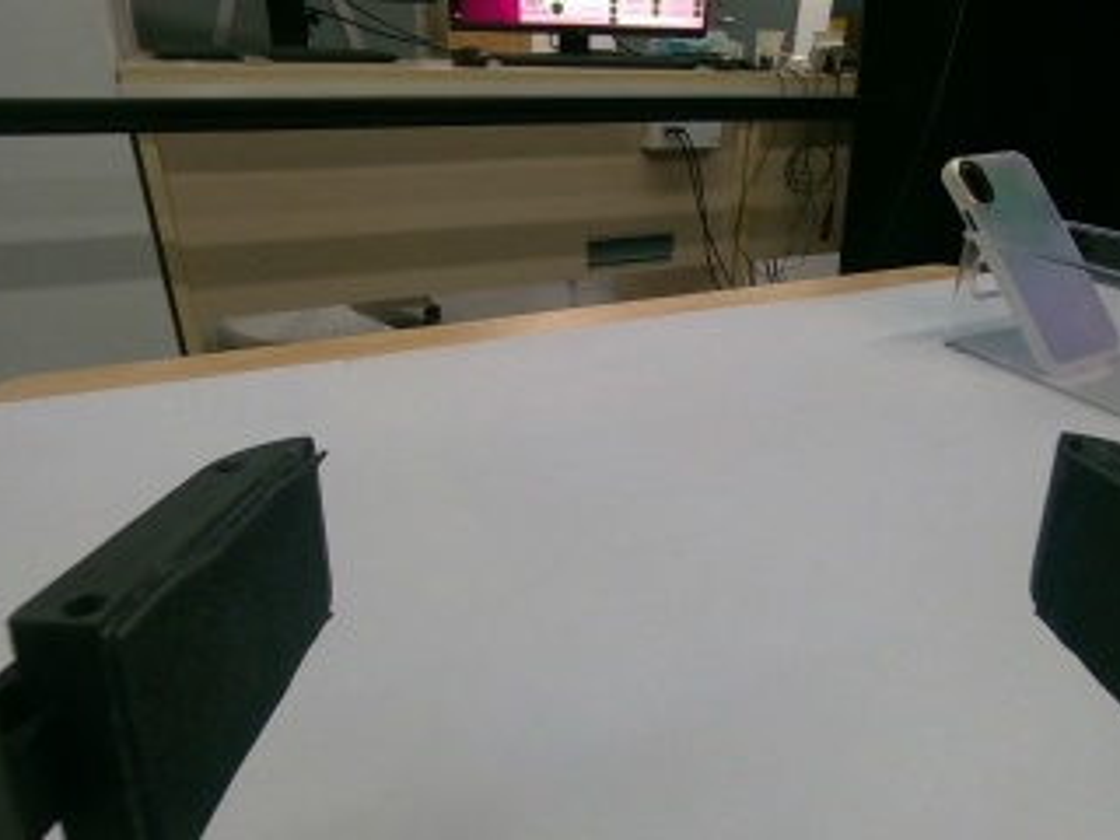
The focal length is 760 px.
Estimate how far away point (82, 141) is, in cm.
114.1
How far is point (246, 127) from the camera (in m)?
0.97
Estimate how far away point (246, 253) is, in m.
1.33
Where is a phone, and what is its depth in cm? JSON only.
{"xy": [995, 183], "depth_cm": 47.1}
